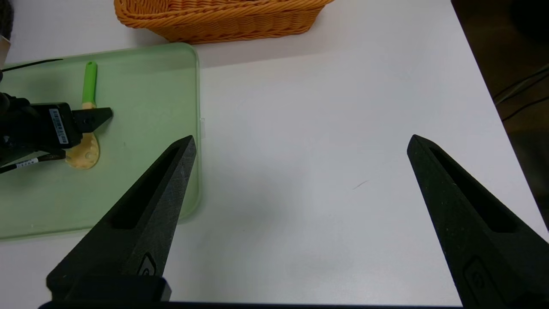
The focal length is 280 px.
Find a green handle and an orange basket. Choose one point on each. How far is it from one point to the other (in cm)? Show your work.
Green handle: pixel (90, 75), depth ≈ 40.9 cm
Orange basket: pixel (195, 22), depth ≈ 34.7 cm
Offset across the image ≈ 18.1 cm
Depth offset = 40.9 - 34.7 = 6.2 cm
Straight-line distance = √(offset across the image² + depth offset²) = √(18.1² + 6.2²) = 19.1 cm
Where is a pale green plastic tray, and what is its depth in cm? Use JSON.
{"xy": [58, 198], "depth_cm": 36.0}
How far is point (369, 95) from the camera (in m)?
0.391
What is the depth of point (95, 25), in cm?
46.3
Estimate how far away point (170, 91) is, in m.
0.407
